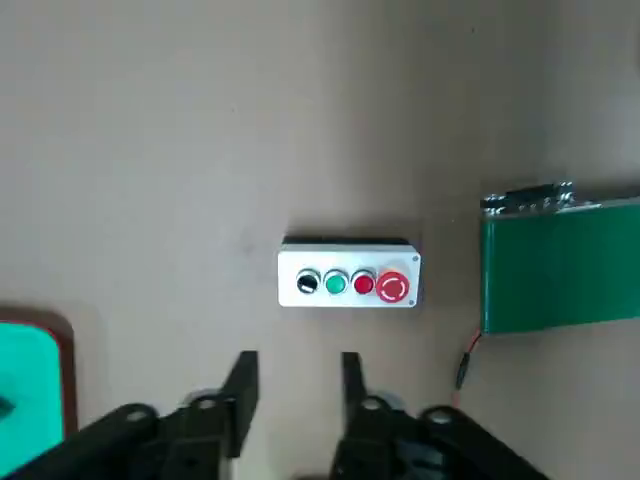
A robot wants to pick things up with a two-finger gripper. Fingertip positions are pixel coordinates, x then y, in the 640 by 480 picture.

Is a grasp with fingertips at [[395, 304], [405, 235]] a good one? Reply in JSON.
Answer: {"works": false, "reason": "off_balance"}

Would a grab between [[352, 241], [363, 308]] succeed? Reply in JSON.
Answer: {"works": true}

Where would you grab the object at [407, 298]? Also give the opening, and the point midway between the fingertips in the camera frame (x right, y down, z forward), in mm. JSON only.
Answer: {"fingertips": [[348, 308], [360, 240]], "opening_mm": 90, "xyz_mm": [40, 37, 479]}

